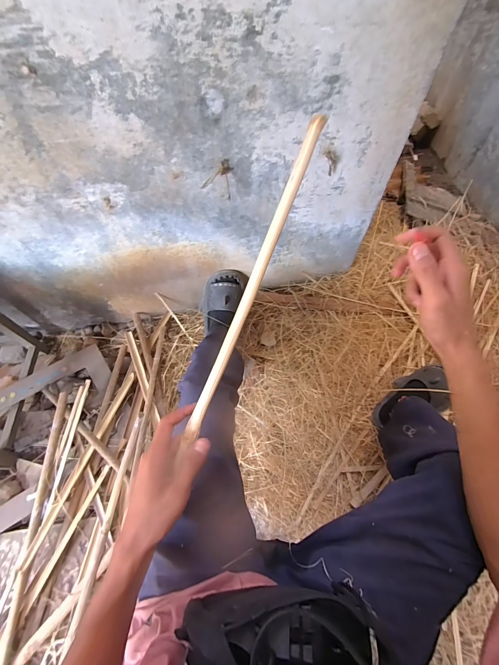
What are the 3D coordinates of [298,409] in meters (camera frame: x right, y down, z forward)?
(0.154, 0.240, 0.897)

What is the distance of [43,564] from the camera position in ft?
2.469

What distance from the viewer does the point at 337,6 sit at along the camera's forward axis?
448 millimetres

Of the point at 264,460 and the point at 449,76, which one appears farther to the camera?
the point at 449,76

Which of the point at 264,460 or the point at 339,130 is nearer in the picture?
the point at 339,130

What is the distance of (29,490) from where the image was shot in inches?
32.83

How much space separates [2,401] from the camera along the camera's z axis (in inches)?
35.89

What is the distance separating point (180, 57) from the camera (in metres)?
0.466

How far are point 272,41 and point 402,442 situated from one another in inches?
30.79

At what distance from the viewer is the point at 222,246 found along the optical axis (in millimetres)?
875

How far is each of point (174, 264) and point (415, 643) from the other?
0.927 m

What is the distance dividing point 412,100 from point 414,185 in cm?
81.3

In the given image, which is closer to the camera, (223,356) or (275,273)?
(223,356)

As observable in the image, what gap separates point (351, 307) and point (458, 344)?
2.437 feet

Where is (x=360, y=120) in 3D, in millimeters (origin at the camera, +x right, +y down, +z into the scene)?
(231, -439, 597)

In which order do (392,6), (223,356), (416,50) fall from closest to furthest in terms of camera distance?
1. (223,356)
2. (392,6)
3. (416,50)

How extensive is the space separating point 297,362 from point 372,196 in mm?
532

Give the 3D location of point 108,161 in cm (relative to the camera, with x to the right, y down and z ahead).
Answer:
(-28.4, -34.4, 58.0)

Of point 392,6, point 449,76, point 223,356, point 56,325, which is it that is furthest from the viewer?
point 449,76

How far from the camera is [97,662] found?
1.010ft

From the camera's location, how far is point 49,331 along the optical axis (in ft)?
3.560

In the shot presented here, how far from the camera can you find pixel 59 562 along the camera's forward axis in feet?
2.500

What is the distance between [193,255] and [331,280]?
50.6 centimetres
